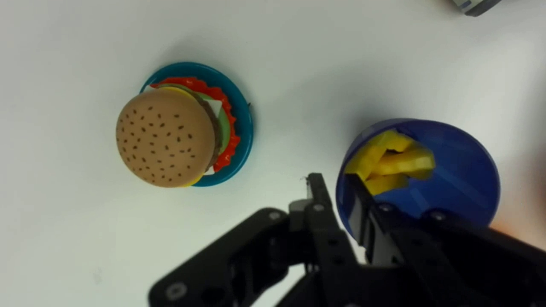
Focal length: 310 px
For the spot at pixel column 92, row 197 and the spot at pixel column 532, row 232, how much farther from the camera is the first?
Approximately 6.2 centimetres
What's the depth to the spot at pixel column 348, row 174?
Approximately 16.8 centimetres
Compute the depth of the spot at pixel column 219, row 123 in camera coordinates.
Approximately 21.5 centimetres
